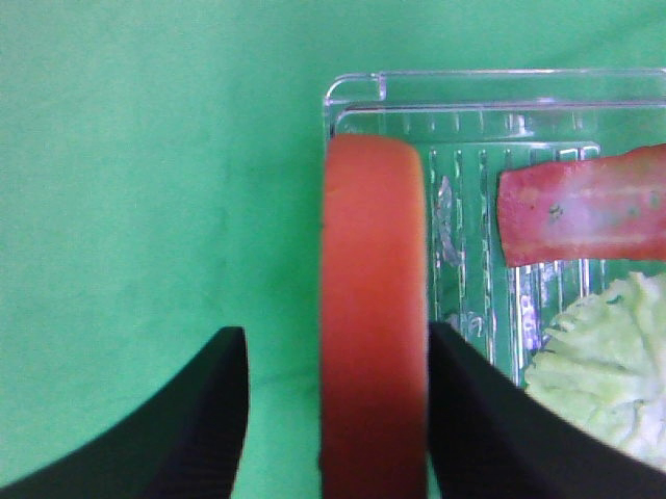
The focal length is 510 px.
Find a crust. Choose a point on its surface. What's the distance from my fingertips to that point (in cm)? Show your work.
Where the fingertips would meet: at (330, 361), depth ~ 12.1 cm
Crust: at (374, 260), depth ~ 9.4 cm
Forward = object depth - fingertip depth = 9.4 - 12.1 = -2.7 cm
Right of the fingertips ~ 0.8 cm
Down from the fingertips ~ -2.6 cm
Total distance = sqrt(forward**2 + right**2 + down**2) = sqrt((-2.7)**2 + 0.8**2 + (-2.6)**2) = 3.8 cm
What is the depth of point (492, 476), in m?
0.076
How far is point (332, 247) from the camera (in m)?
0.095
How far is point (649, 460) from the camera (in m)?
0.202
